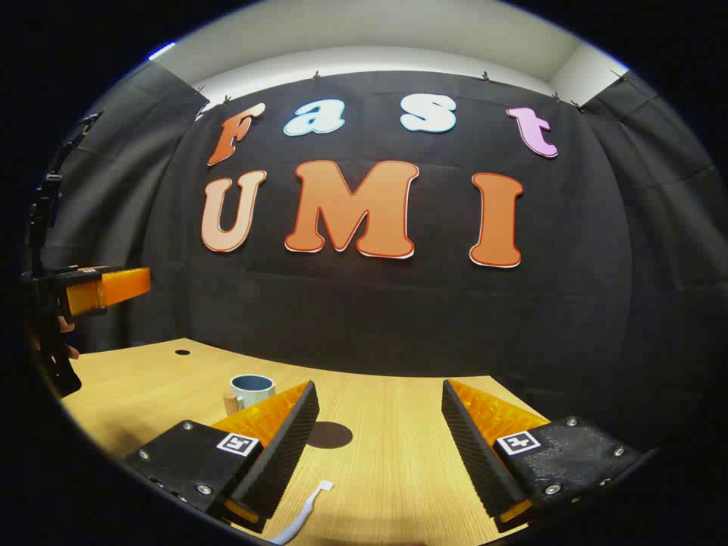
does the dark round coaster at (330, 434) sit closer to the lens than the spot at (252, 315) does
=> yes
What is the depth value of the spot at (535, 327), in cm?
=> approx. 56.2 cm
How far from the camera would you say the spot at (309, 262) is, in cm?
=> approx. 69.1 cm
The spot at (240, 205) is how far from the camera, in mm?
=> approx. 727 mm
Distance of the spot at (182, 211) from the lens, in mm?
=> approx. 788 mm
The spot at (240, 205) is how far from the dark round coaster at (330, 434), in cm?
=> approx. 78.8 cm
